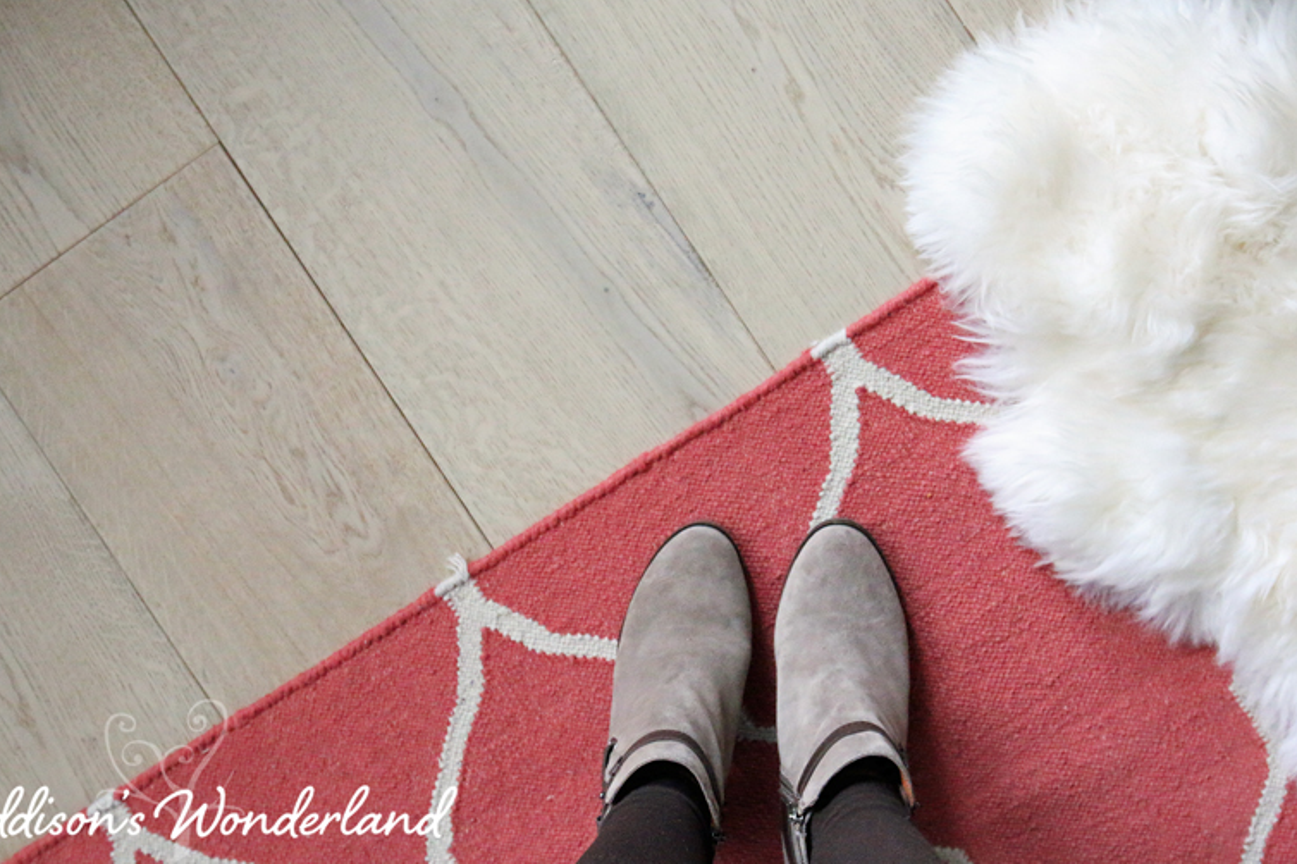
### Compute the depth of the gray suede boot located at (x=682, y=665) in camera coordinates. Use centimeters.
It's 67.0 cm away.

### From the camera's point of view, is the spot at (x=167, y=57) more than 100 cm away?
no

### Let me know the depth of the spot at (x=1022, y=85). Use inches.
26.6 in.

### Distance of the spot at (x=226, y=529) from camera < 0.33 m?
no

